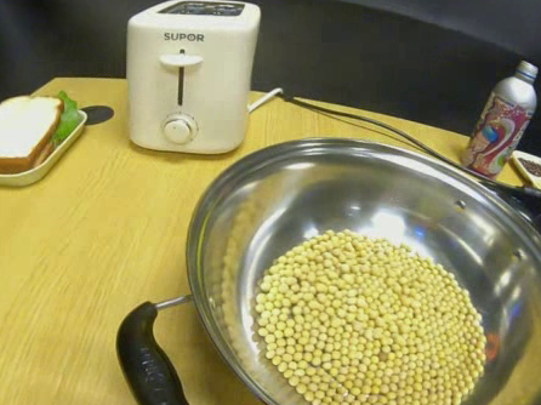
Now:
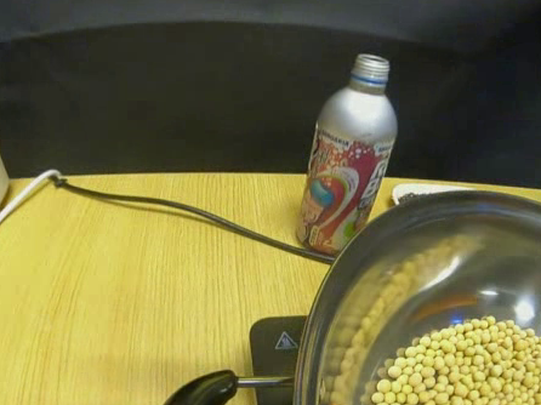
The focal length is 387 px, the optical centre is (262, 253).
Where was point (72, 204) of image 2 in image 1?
[303, 113]
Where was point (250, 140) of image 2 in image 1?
[408, 104]
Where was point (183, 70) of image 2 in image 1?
[376, 44]
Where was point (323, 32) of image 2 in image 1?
[470, 38]
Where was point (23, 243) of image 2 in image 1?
[282, 127]
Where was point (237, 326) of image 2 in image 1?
hidden
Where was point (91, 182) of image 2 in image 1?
[312, 102]
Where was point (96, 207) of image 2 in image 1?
[324, 119]
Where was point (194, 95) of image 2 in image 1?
[379, 63]
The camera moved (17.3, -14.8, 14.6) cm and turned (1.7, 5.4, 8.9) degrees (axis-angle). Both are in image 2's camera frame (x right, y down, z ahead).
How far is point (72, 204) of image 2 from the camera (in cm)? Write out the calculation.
Match in image 1: (303, 113)
Lens distortion: too large to triangulate
Depth by eye ≈ 35.2 cm
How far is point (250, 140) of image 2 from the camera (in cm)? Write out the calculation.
Match in image 1: (408, 104)
Lens distortion: too large to triangulate
Depth by eye ≈ 51.1 cm
